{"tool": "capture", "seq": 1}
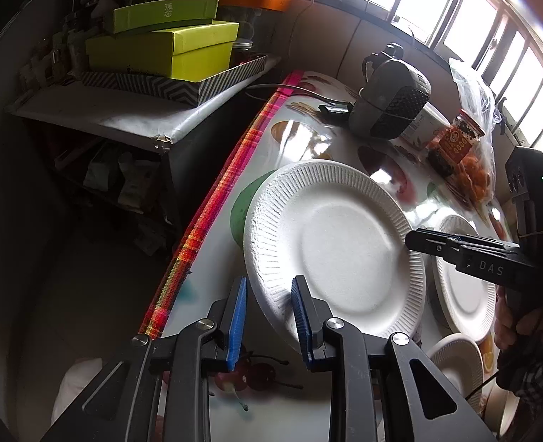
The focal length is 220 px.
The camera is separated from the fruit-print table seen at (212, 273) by 0.14 metres.
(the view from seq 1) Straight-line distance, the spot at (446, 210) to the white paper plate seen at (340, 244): 0.24 metres.
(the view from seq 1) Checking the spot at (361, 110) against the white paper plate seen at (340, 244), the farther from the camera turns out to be the spot at (361, 110).
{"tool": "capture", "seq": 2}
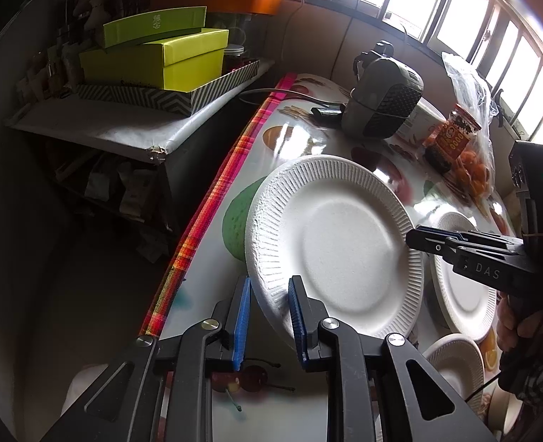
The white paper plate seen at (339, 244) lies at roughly 0.16 metres from the camera.
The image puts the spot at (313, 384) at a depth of 0.11 metres.
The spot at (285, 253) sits 0.14 metres from the camera.
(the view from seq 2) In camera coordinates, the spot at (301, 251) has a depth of 0.15 metres.
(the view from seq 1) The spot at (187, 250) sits 0.14 metres from the camera.
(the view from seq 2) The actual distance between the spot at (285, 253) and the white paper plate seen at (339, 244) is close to 0.05 metres.
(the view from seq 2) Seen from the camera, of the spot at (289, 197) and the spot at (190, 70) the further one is the spot at (190, 70).
